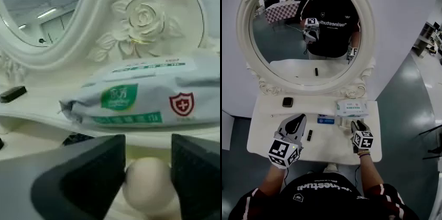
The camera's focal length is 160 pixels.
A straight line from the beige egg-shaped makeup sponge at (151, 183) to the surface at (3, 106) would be 413 mm long.
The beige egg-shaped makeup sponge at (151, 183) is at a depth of 110 mm.
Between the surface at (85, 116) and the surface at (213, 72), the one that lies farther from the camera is the surface at (85, 116).
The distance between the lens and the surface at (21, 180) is 67 mm.
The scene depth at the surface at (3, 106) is 392 mm.
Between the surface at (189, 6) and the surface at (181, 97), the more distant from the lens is the surface at (189, 6).
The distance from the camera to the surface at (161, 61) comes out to 163 mm.
